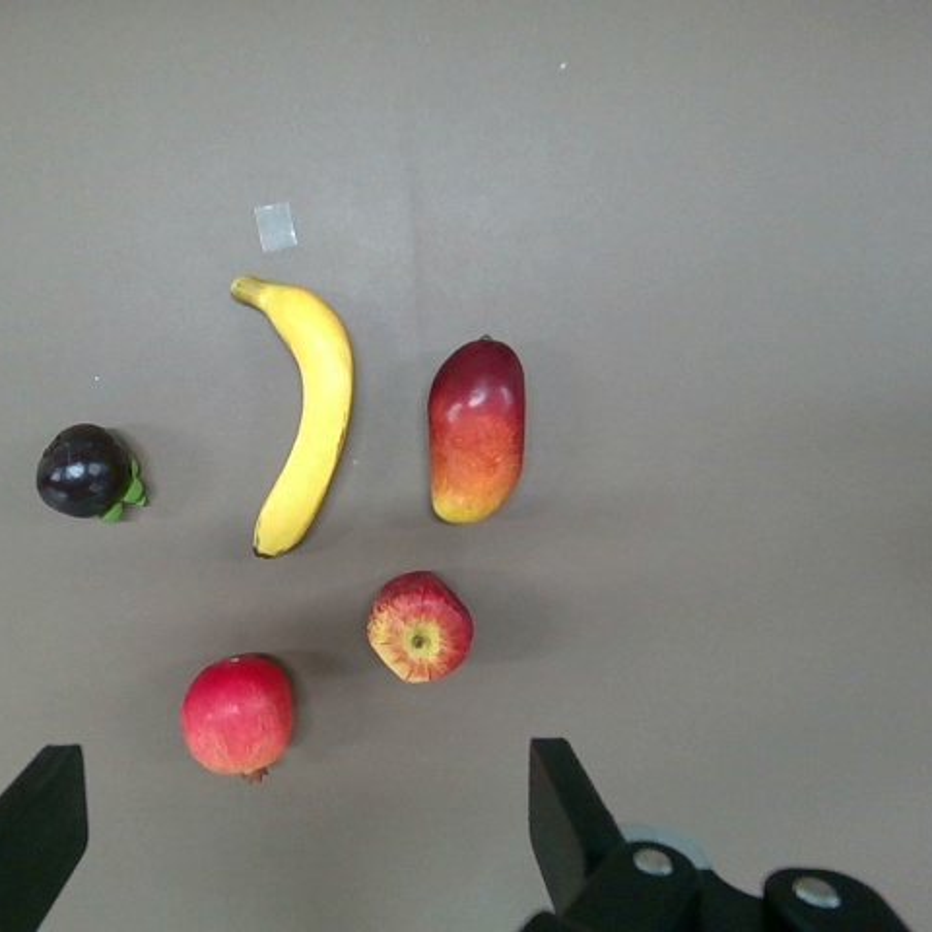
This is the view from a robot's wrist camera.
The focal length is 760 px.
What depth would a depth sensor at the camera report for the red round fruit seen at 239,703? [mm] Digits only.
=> 497
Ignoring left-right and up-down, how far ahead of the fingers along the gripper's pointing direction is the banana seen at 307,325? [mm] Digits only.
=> 336
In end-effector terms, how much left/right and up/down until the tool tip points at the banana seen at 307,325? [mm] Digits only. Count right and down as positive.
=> (-24, -130)
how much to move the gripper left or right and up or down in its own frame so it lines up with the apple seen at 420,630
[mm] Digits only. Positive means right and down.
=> (49, 66)
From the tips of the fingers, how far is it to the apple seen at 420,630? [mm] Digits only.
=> 327
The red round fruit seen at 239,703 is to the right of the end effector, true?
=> no
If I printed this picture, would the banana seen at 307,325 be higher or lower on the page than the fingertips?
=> higher
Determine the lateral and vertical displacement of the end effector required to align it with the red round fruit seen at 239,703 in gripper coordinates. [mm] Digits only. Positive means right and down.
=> (-69, 118)
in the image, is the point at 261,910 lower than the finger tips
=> yes
